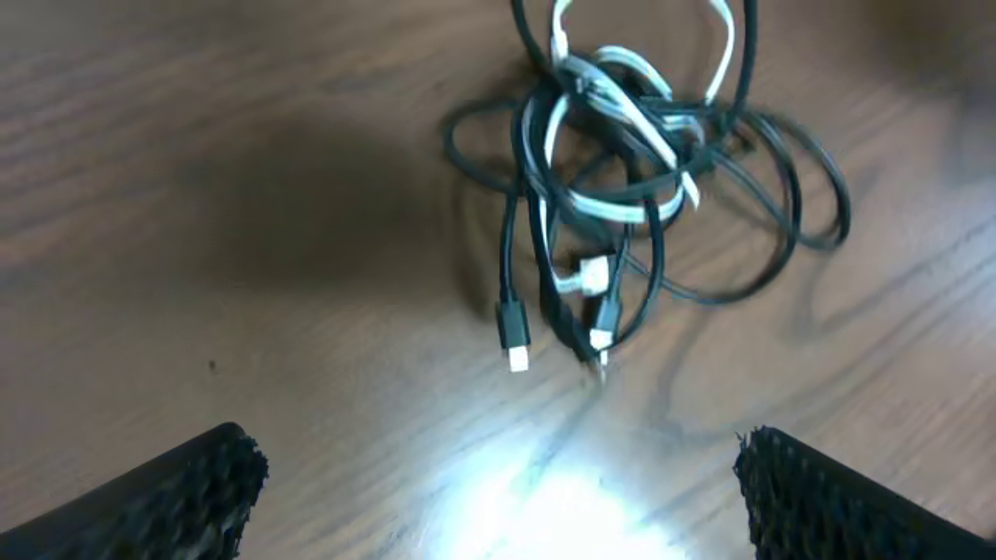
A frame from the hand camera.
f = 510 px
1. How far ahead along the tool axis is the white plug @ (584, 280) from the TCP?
Roughly 5.5 in
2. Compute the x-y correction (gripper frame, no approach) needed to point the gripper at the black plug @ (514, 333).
Right: 0.2 in, then down: 1.4 in
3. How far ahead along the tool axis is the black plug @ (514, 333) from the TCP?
Roughly 4.0 in
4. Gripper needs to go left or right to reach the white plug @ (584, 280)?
Right
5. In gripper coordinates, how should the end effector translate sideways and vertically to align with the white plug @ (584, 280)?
Right: 1.5 in, then down: 1.3 in
